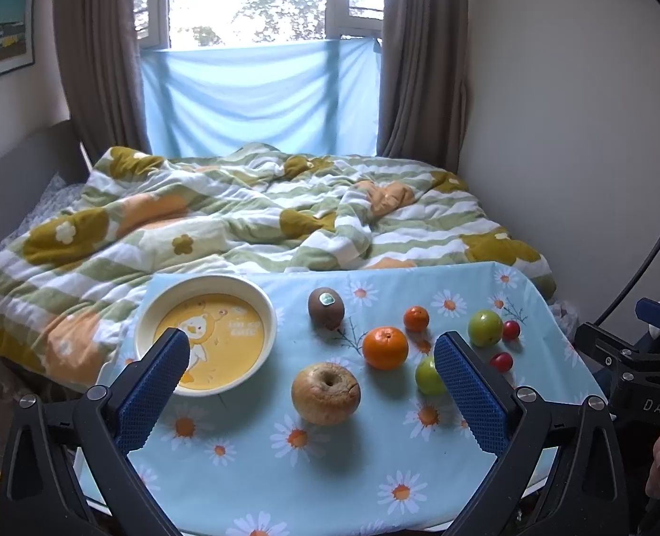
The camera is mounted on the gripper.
Camera distance of the surface at (198,357), in inches?
Answer:
13.4 in
Of the surface at (383,224) and the surface at (320,388), which is a longer way from the camera?
Answer:
the surface at (383,224)
Can you measure the surface at (198,357) to the surface at (146,79), in inches?
Answer:
61.1 in
what is distance of the surface at (199,308) to the camera
(Unit: inches)
Answer:
15.7 in
Let me check the distance from the surface at (222,66) to the surface at (320,388). (Unit: inches)
Answer:
60.8 in
What distance separates the surface at (532,293) from the camera, in inches?
Answer:
16.9 in
For the log: distance between the surface at (199,308) and the surface at (532,293), in inches?
Answer:
21.9 in
